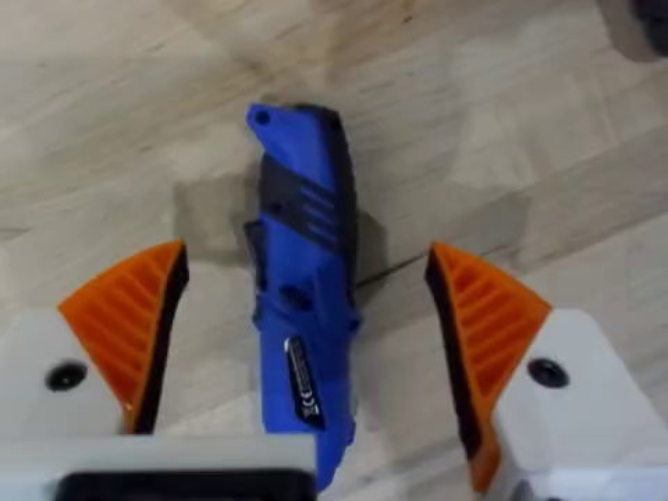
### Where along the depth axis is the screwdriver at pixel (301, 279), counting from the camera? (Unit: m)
0.216 m.

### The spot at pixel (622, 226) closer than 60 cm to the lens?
Yes.

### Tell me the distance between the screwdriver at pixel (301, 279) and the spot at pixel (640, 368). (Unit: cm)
22.3 cm.

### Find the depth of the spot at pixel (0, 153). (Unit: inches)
9.8 in.

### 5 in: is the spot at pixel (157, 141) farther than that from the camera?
Yes.

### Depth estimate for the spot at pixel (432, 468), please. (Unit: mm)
319 mm.

